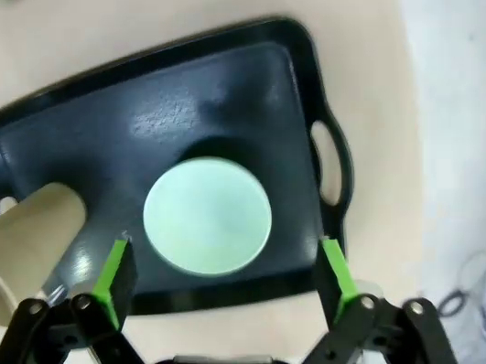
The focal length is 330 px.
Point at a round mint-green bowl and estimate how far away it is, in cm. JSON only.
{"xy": [208, 212], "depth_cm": 29.1}
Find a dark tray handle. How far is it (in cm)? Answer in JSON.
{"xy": [333, 213], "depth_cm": 31.9}
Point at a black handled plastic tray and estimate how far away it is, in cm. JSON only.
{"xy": [233, 93], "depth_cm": 30.4}
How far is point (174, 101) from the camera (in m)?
0.310
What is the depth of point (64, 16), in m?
0.290
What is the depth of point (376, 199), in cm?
33.2
